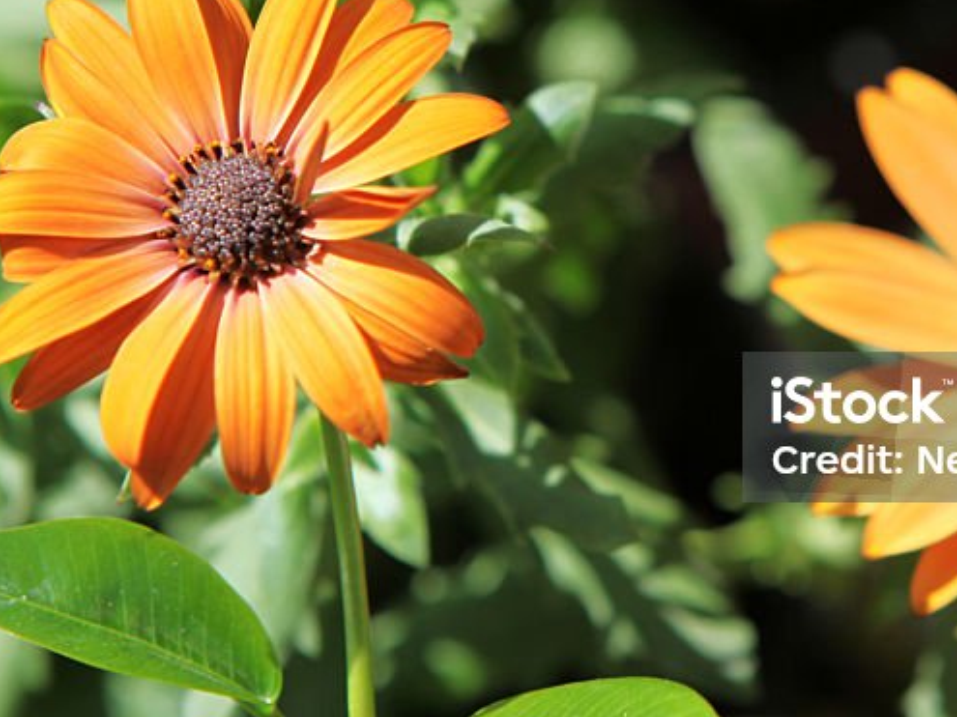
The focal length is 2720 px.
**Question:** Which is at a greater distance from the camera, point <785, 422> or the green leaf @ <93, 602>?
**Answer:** Point <785, 422> is further.

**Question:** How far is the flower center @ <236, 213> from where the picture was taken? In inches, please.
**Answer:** It's about 10.8 in away.

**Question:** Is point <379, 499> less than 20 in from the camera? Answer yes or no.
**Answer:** Yes

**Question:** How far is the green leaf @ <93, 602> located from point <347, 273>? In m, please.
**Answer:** Roughly 0.041 m.

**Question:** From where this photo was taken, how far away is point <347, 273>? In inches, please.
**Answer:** About 10.5 in from the camera.

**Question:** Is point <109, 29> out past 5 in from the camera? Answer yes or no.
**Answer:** Yes

